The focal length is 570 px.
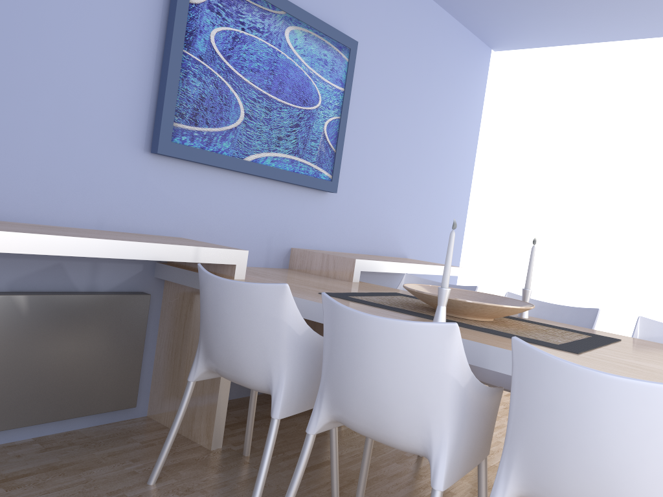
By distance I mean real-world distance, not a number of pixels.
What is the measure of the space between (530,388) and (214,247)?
139cm

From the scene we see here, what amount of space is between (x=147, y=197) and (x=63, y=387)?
2.77ft

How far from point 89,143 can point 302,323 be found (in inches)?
46.2

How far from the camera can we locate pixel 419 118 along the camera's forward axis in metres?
4.16

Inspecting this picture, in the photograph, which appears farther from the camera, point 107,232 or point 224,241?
point 224,241

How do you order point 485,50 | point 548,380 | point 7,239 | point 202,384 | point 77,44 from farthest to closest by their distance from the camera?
point 485,50, point 202,384, point 77,44, point 7,239, point 548,380

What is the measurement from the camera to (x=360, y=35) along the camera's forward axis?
3518mm

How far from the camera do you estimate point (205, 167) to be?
2.73m

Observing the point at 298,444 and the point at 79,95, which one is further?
the point at 298,444

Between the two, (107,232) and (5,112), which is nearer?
(5,112)

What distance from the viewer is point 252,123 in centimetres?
283

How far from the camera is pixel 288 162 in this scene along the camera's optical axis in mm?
3070

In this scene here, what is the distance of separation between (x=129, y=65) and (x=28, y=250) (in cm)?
101

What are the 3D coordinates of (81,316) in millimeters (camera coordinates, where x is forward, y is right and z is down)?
(2263, -984, 267)

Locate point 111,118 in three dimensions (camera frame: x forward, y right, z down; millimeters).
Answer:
(2336, -894, -528)

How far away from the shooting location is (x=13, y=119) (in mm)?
2049

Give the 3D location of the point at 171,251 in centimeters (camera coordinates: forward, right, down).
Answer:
(210, -58, 1)

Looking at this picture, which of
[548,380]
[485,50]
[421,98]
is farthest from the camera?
[485,50]

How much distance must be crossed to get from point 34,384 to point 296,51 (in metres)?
2.00

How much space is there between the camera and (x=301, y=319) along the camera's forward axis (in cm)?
183

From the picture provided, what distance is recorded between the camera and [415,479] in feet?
7.78

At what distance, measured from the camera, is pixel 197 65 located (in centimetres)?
254

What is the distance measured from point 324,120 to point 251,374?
5.94ft
